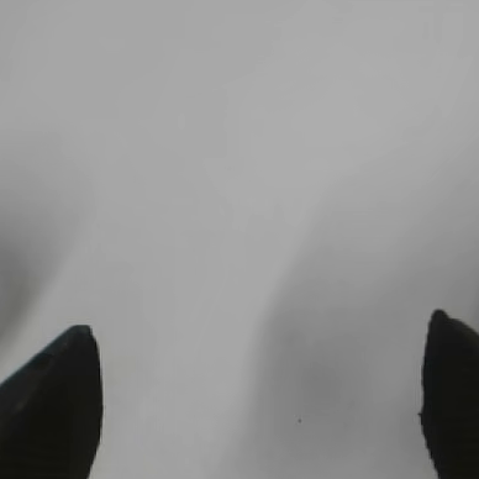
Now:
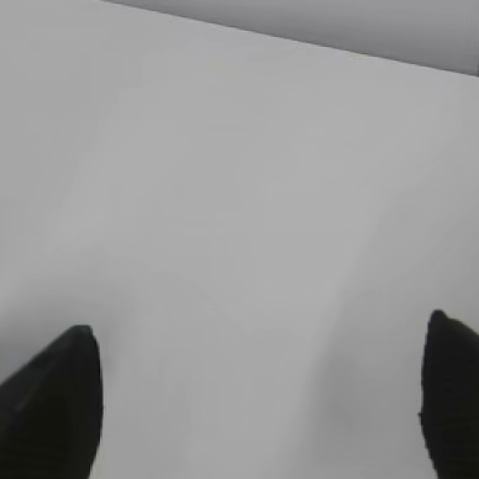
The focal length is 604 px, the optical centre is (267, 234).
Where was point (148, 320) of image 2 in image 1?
[119, 202]
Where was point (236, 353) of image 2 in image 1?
[226, 242]
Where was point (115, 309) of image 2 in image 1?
[78, 188]
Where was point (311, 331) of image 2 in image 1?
[322, 214]
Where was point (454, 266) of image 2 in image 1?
out of view
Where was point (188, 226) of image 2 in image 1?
[169, 86]
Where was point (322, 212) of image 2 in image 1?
[341, 64]
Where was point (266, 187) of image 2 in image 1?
[269, 34]
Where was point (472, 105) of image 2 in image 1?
out of view
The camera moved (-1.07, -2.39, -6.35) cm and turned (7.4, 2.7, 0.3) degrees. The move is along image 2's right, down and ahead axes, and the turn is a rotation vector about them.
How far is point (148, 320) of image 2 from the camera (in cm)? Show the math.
Match in image 1: (119, 202)
Lens distortion: small
Without the rotation = (119, 202) rotated by (-7.4, -2.7, -0.3) degrees = (88, 281)
Shift in x = 88 − 148 = -60 px
Pixels from centre = 88 − 267 = -179 px
Depth = (focal length × move right − pixels from centre × move ahead) / shift = (604 × (-1.07) − (-179) × (-6.35)) / (-60) = (-646.28 − 1136.65) / (-60) = -1782.93 / (-60) = 29.7 cm
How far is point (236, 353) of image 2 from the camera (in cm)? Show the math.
Match in image 1: (226, 242)
Lens distortion: small
Without the rotation = (226, 242) rotated by (-7.4, -2.7, -0.3) degrees = (197, 321)
Shift in x = 197 − 236 = -39 px
Pixels from centre = 197 − 267 = -70 px
Depth = (focal length × move right − pixels from centre × move ahead) / shift = (604 × (-1.07) − (-70) × (-6.35)) / (-39) = (-646.28 − 444.5) / (-39) = -1090.78 / (-39) = 28.0 cm
